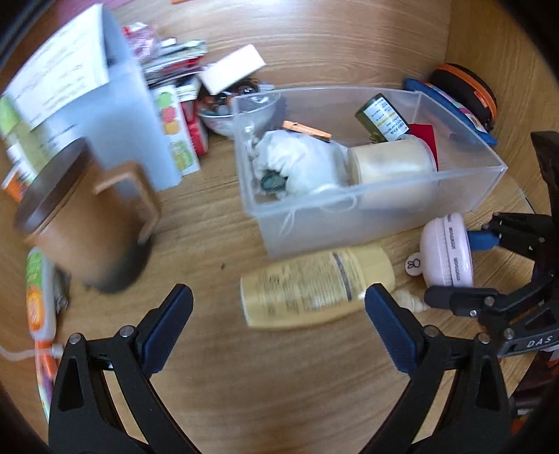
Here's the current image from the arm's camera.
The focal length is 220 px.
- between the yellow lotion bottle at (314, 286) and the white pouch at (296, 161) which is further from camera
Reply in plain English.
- Farther: the white pouch
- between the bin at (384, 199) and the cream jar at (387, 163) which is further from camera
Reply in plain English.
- Farther: the cream jar
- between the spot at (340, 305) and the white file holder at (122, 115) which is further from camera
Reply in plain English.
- Farther: the white file holder at (122, 115)
